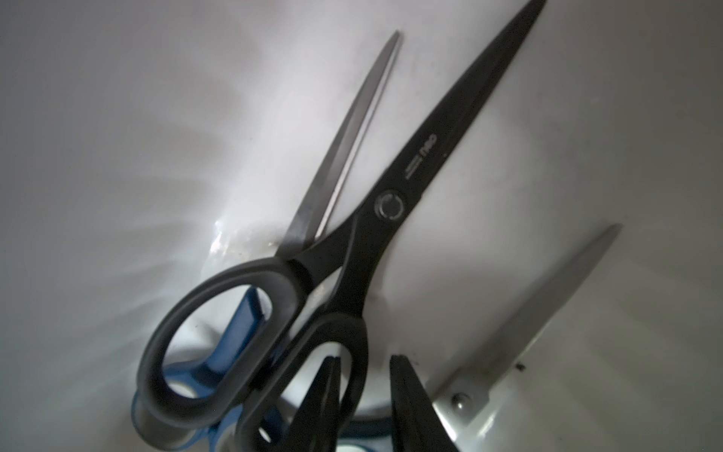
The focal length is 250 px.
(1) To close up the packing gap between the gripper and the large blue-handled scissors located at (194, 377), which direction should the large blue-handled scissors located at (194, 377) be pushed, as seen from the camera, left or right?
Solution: Right.
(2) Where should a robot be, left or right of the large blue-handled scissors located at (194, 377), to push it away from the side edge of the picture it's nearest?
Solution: Left.
